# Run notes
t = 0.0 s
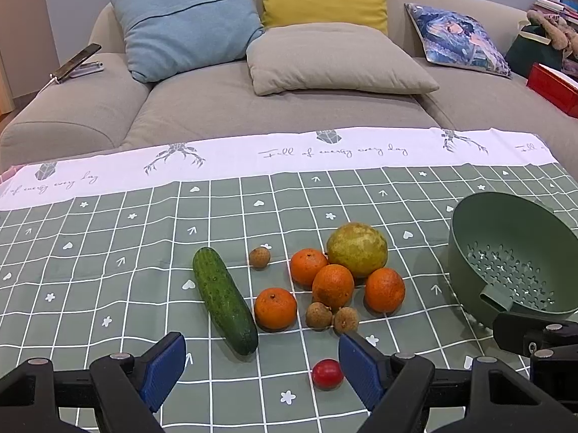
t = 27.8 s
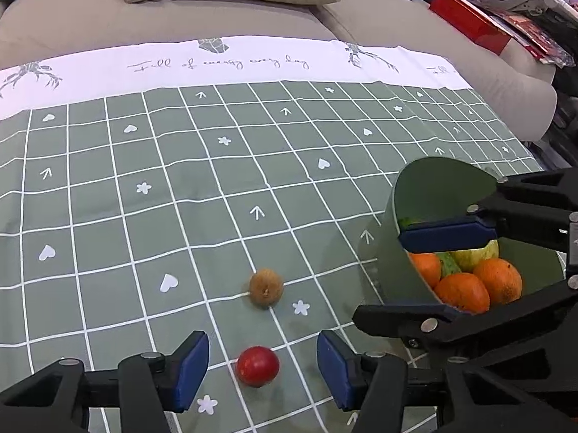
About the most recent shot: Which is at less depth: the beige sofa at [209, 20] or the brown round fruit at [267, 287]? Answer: the brown round fruit
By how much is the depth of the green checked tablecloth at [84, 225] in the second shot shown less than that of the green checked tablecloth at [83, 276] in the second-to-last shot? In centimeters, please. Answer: 15.2 centimeters
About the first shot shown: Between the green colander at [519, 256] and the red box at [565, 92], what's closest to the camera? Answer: the green colander
